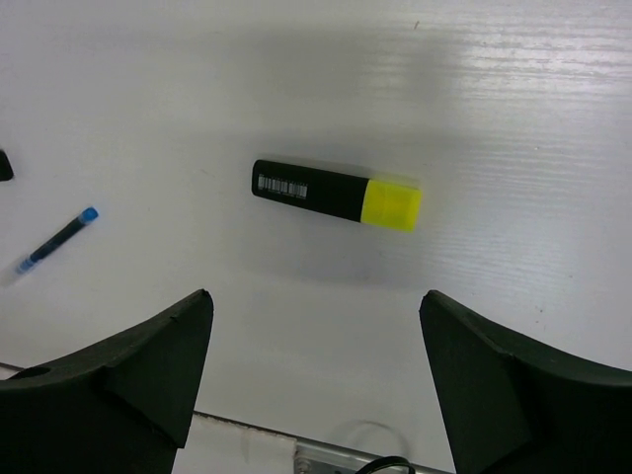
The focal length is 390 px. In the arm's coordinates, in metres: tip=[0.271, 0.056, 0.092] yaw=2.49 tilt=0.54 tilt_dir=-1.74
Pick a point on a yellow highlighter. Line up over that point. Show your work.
Yellow highlighter: pixel (354, 197)
Where the gripper would land: (359, 220)
Error right in the picture ~ -0.003 m
Error up in the picture ~ 0.014 m
Picture right, in the arm's axes = (cos(yaw), sin(yaw)) = (cos(2.49), sin(2.49)) = (-0.795, 0.606)
Picture up, in the arm's axes = (-sin(yaw), cos(yaw)) = (-0.606, -0.795)
Move = error right * picture right + error up * picture up = -0.003 * (-0.795, 0.606) + 0.014 * (-0.606, -0.795) = (-0.006, -0.013) m
Goal = tip + move = (0.271, 0.056) + (-0.006, -0.013) = (0.265, 0.043) m
Length of the move = sqrt((-0.006)**2 + (-0.013)**2) = 0.014 m
Already lined up (within 0.02 m)? 0.014 < 0.02, so yes
